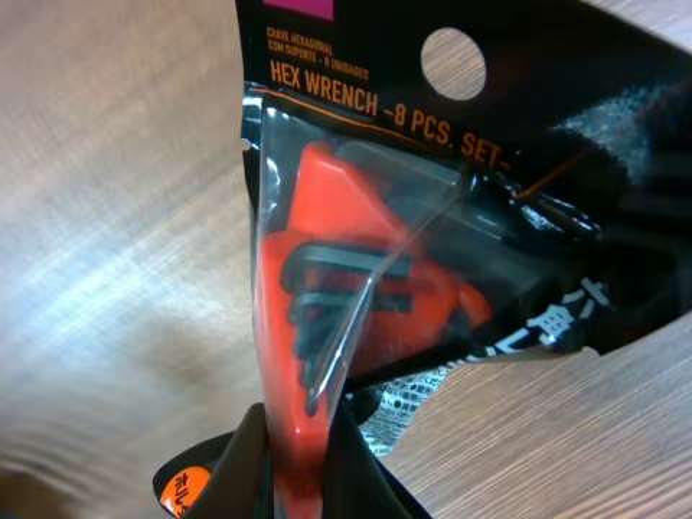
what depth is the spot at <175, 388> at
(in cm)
about 26.6 cm
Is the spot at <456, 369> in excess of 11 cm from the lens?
yes
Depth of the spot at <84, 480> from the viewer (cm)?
about 26.3 cm
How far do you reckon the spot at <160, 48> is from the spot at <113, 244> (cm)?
about 11.8 cm
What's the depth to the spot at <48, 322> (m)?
about 0.261 m
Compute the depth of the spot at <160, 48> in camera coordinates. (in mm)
about 263 mm
